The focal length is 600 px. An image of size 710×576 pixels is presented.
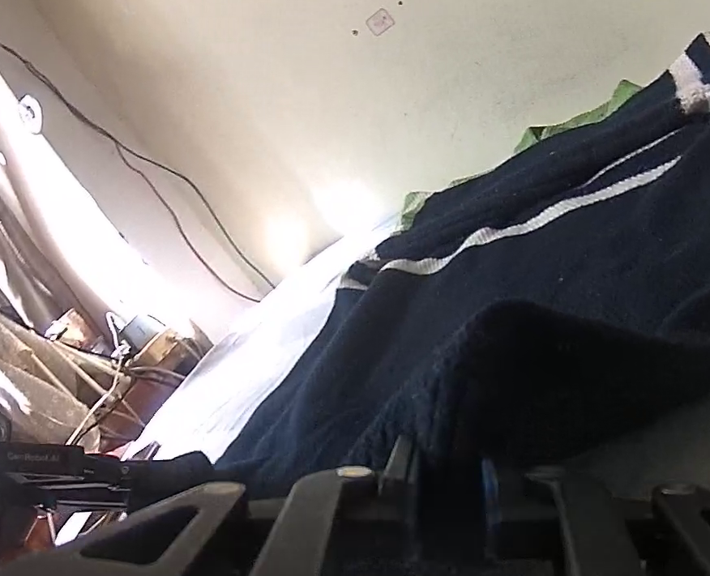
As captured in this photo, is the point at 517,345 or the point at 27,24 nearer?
the point at 517,345

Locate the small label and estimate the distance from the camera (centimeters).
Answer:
(32, 456), 31.7 centimeters

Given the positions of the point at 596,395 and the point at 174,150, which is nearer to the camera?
the point at 596,395

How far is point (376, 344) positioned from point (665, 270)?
201 mm

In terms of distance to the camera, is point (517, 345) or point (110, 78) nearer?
point (517, 345)

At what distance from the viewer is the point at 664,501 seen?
0.08m

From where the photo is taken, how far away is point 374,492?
9.5 centimetres

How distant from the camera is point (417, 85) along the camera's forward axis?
0.69 m

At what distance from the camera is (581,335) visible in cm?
14.7

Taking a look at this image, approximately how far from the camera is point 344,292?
0.52m

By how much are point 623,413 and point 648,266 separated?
9.3 cm

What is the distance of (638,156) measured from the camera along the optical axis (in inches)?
12.68

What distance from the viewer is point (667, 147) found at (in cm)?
30.0

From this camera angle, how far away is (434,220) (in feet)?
1.57

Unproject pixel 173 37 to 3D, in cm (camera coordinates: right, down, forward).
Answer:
(-29.1, -38.4, 85.1)

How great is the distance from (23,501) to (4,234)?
1138 mm

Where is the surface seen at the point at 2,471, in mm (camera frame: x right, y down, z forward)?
(-221, 108, 312)

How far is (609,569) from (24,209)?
1391mm
